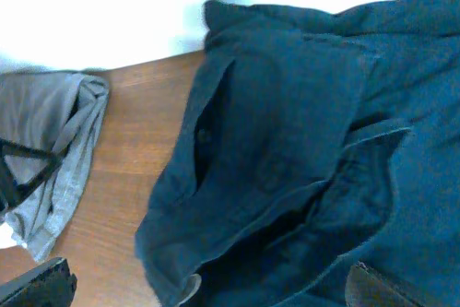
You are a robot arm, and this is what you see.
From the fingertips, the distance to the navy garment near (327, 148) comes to 135 mm.
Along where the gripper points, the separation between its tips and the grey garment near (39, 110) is 335 mm.
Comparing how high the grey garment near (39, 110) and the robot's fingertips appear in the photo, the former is higher.
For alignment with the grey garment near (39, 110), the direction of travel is left.
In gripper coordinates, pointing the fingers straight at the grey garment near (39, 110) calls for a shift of 239 mm to the left and 31 mm down.
